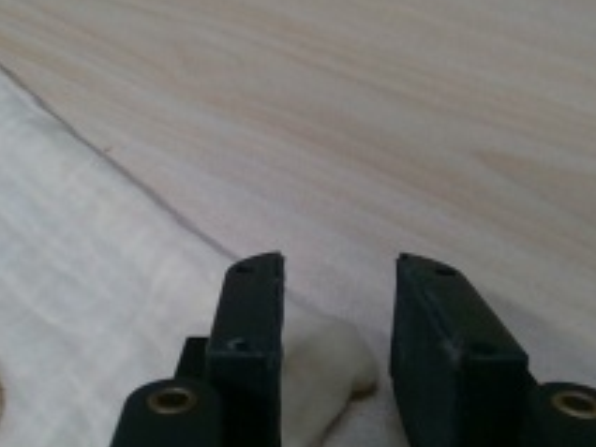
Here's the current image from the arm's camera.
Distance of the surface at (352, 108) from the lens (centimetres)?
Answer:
15.2 cm.
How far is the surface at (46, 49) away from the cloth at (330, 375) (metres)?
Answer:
0.124 m.
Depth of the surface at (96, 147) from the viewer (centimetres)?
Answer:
15.3 cm.
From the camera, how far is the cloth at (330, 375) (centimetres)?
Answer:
11.5 cm.
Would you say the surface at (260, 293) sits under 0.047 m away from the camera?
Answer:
No.
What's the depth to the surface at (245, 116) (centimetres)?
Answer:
15.4 cm.
